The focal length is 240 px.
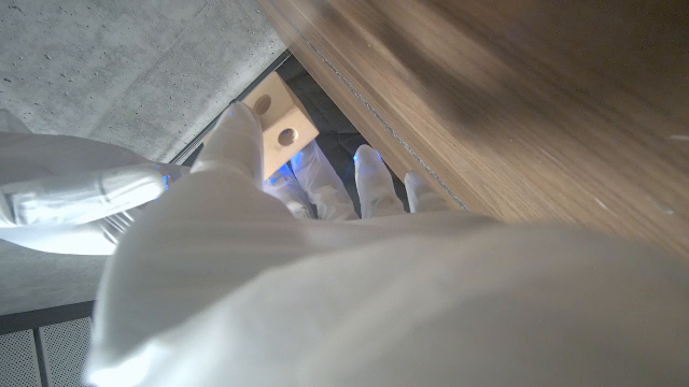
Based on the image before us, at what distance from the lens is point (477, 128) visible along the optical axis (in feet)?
0.547

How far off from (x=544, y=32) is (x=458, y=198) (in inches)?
9.26

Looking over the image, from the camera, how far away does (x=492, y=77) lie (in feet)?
0.409

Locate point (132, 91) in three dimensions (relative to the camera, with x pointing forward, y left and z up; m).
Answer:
(0.695, 0.598, 0.289)

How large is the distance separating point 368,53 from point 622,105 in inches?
8.02

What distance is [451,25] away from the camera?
12.5 centimetres

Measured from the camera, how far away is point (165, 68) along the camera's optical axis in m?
0.702

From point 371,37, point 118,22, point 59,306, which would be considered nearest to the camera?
point 371,37

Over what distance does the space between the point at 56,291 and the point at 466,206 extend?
165.4 centimetres

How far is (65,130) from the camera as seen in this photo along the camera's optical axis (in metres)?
0.668

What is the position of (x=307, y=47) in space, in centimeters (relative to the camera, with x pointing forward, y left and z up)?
(50.3, 6.7, 29.4)

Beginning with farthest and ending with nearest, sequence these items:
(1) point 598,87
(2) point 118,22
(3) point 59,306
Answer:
(3) point 59,306, (2) point 118,22, (1) point 598,87

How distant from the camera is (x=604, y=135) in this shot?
0.311ft

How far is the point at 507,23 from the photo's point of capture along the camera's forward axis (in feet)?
0.323

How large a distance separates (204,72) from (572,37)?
36.38 inches

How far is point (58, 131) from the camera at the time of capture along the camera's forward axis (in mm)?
662

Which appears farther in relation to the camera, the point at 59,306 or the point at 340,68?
the point at 59,306

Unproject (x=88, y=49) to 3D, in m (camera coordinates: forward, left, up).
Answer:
(0.581, 0.607, 0.335)

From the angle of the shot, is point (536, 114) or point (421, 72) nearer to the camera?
point (536, 114)

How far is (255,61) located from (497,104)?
2.968ft

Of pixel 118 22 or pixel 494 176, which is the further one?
pixel 118 22

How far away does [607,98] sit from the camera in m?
0.085

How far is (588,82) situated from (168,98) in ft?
3.168
